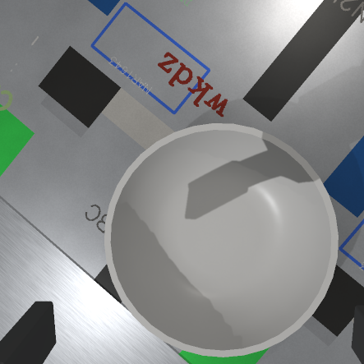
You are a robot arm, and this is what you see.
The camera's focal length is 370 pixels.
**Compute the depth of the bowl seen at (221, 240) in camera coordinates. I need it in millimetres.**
The depth is 185 mm.

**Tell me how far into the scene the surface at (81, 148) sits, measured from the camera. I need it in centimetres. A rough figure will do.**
Close to 20 cm.

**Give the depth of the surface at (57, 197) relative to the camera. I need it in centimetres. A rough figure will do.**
Maybe 20 cm.

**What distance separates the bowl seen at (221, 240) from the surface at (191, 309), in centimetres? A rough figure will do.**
Roughly 4 cm in a straight line.

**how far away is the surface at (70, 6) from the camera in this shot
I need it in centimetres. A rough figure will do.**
That's 20 cm.

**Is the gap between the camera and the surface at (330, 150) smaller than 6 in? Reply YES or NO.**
NO

